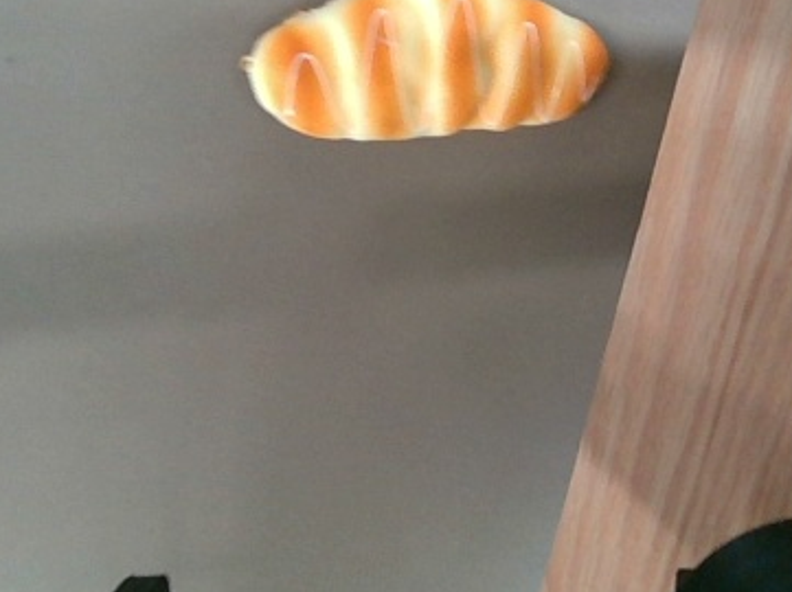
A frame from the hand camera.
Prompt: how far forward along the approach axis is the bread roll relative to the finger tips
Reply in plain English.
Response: Roughly 155 millimetres.

